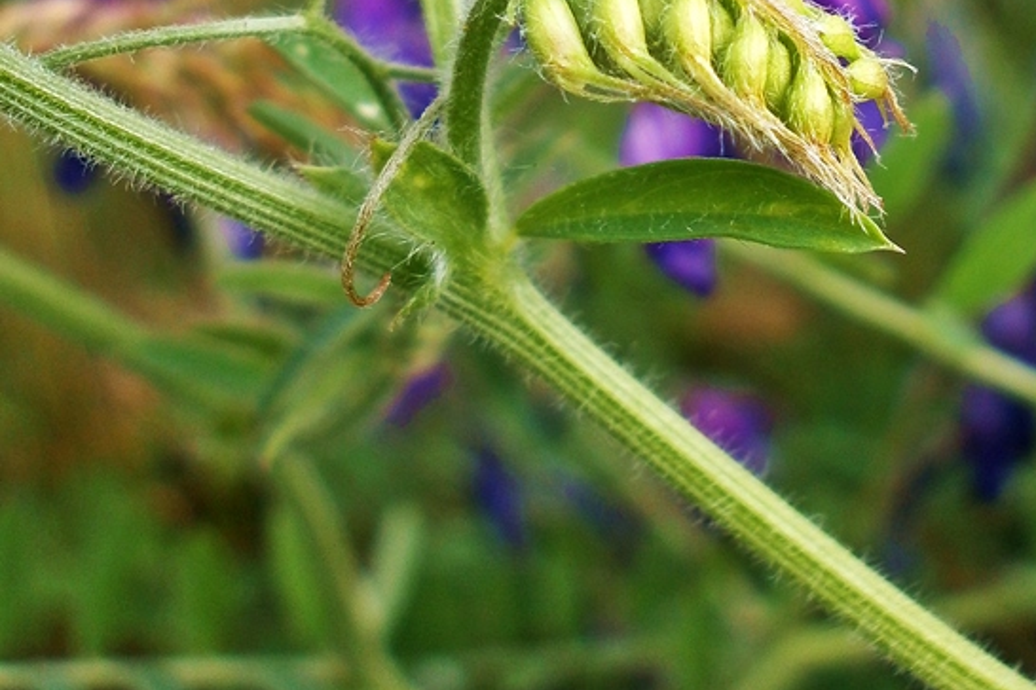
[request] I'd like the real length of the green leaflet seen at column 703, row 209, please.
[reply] 0.017 meters
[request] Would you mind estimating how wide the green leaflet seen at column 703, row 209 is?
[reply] 0.004 meters
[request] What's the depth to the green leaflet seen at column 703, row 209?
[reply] 0.134 meters
